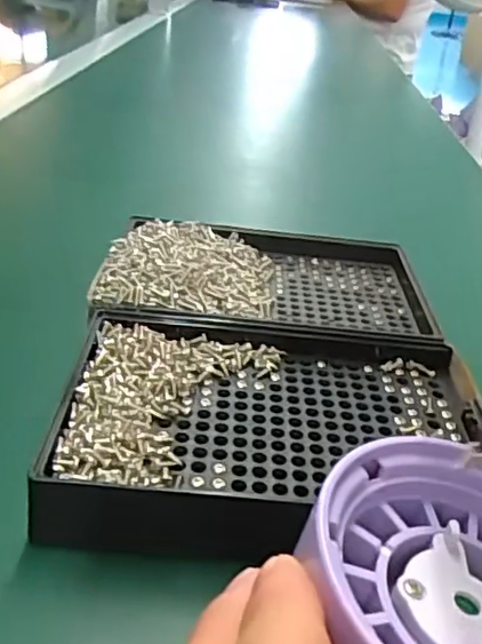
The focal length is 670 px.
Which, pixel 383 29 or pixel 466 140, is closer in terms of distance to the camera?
pixel 466 140

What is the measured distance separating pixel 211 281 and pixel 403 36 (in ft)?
6.205

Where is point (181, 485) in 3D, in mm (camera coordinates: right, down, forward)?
(-17, 46, 193)

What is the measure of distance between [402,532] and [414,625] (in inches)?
0.77

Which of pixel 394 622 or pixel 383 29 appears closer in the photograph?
pixel 394 622

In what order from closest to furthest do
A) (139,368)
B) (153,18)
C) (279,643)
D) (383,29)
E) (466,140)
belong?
(279,643) → (139,368) → (153,18) → (466,140) → (383,29)

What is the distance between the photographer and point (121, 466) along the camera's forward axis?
0.635ft

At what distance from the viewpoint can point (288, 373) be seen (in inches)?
9.66

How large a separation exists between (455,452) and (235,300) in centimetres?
14.6

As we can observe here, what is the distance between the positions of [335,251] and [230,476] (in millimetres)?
164

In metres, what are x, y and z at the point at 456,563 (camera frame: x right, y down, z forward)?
(0.042, 0.047, 0.132)

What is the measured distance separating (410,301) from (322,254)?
5.3cm

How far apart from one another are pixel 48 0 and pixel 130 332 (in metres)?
1.435

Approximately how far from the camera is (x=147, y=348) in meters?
0.239

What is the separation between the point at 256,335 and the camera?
25.5cm

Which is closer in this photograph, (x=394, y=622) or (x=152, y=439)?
(x=394, y=622)

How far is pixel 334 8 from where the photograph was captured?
177.0 centimetres

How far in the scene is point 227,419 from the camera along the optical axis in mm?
220

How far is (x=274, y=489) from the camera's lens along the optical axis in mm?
197

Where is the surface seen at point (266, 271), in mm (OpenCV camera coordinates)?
(12, -23, 310)

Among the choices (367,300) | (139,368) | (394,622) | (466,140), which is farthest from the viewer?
(466,140)

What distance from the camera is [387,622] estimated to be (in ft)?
0.385

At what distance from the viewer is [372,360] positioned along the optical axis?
0.256 metres
